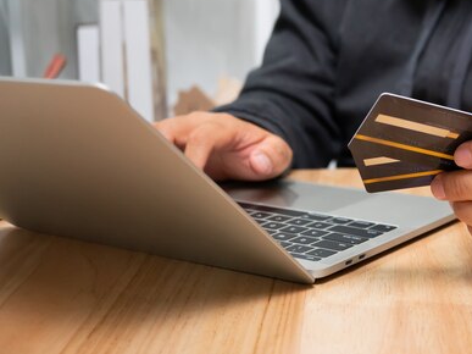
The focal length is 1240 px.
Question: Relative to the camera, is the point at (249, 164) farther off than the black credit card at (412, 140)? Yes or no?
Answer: Yes.

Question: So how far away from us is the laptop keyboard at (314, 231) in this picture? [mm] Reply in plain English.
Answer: From the viewpoint of this photo, the laptop keyboard at (314, 231) is 836mm away.

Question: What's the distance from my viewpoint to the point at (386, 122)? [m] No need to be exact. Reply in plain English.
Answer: Measured from the camera, the point at (386, 122) is 0.73m away.

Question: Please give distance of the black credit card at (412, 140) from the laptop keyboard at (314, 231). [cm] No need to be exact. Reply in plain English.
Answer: Taking depth into account, the black credit card at (412, 140) and the laptop keyboard at (314, 231) are 13cm apart.

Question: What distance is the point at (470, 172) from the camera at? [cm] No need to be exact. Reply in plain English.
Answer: Along the camera's viewing axis, the point at (470, 172) is 76cm out.

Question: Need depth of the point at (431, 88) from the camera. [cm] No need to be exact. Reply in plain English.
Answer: The point at (431, 88) is at a depth of 118cm.

